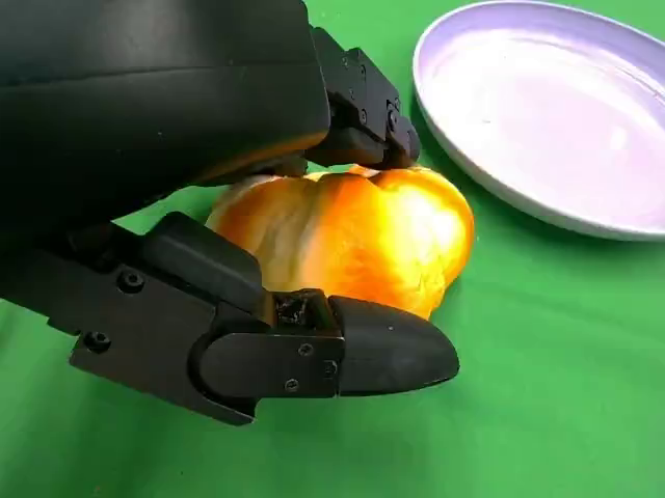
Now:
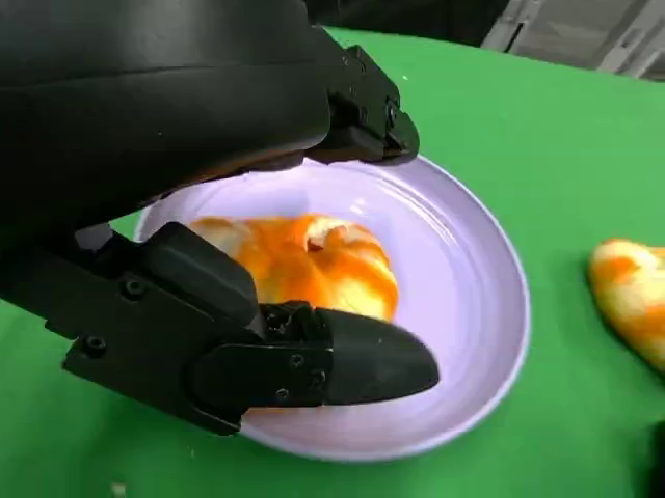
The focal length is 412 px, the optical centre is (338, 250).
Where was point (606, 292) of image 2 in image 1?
out of view
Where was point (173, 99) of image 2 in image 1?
on the gripper
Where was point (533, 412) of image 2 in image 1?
out of view
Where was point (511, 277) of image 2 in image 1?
out of view
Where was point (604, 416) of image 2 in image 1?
out of view
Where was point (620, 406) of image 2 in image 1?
out of view
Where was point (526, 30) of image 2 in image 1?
out of view
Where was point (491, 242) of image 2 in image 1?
out of view
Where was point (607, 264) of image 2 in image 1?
out of view
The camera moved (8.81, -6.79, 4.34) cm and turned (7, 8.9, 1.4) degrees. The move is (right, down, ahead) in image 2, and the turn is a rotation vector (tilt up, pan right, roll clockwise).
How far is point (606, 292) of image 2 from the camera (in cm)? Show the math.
Same point in image 1: out of view, so can't triangulate
Depth ≈ 24.2 cm
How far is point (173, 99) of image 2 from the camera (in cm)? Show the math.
Same point in image 1: it moves with the camera, so can't triangulate
Depth ≈ 6.2 cm
